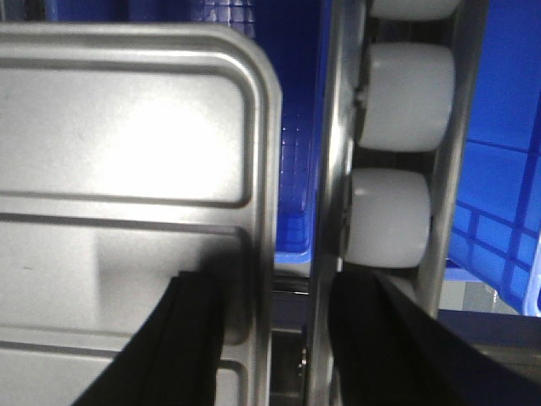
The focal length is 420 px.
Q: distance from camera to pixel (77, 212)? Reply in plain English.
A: Estimated at 128 mm.
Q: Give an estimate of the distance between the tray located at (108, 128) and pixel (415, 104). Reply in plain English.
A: They're about 88 mm apart.
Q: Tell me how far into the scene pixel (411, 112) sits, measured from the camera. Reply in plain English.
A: It's roughly 122 mm from the lens.
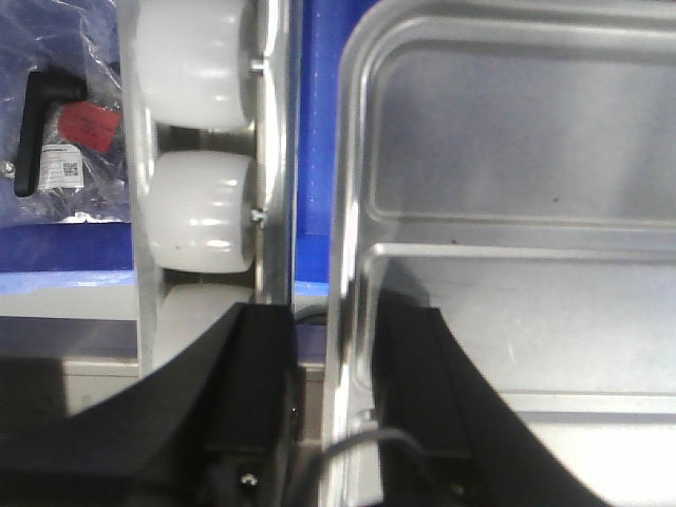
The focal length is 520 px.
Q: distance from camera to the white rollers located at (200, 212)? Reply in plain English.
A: Estimated at 123 mm.
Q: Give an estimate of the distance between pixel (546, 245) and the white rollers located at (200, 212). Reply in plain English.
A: They're about 80 mm apart.
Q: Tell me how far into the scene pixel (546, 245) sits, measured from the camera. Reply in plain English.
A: It's roughly 118 mm from the lens.
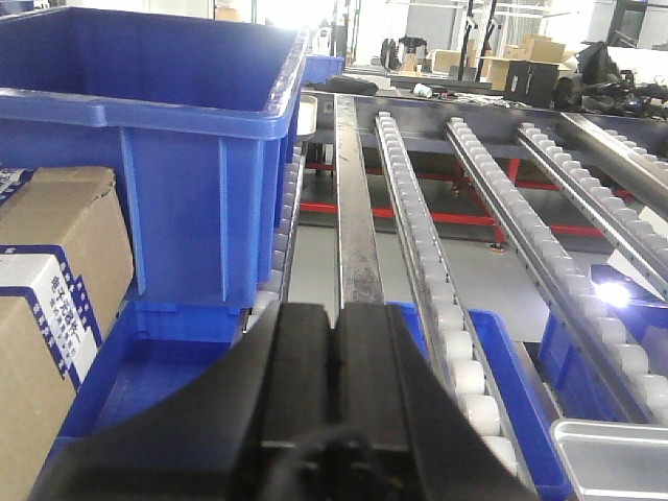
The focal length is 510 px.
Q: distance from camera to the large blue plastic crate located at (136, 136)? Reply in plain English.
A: Estimated at 349 mm.
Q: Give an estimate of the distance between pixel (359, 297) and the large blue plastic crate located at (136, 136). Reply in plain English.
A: They're about 218 mm apart.
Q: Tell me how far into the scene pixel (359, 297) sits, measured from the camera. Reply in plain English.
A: It's roughly 439 mm from the lens.
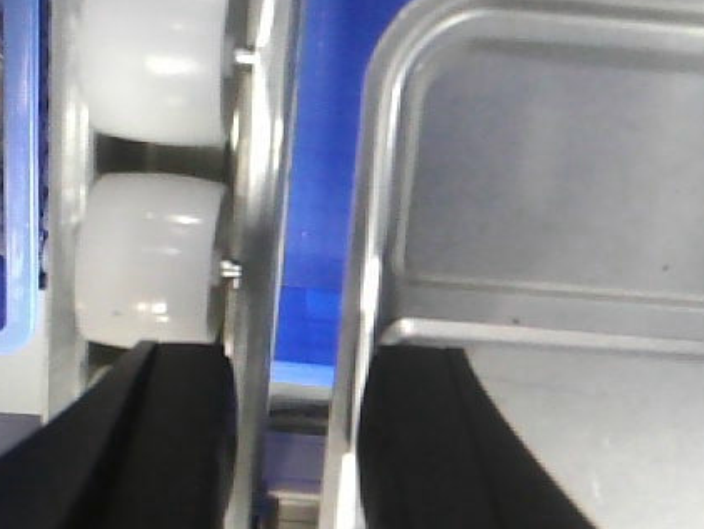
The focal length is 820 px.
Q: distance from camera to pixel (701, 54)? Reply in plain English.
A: Estimated at 122 mm.
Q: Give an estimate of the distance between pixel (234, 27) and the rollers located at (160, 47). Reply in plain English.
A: They're about 13 mm apart.
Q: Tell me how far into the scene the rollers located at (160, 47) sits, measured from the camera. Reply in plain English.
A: It's roughly 124 mm from the lens.
